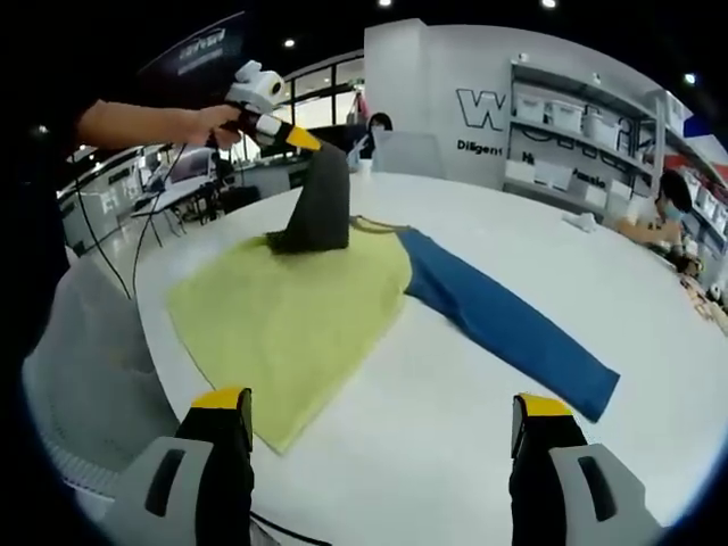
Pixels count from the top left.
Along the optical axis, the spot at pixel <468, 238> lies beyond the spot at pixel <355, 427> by 29.6 centimetres.
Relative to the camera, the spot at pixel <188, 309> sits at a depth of 27.9 centimetres.
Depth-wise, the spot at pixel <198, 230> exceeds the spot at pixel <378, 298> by 28.1 centimetres.
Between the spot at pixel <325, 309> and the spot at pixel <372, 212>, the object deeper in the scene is the spot at pixel <372, 212>.
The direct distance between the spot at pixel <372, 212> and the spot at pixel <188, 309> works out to 47.2 centimetres.
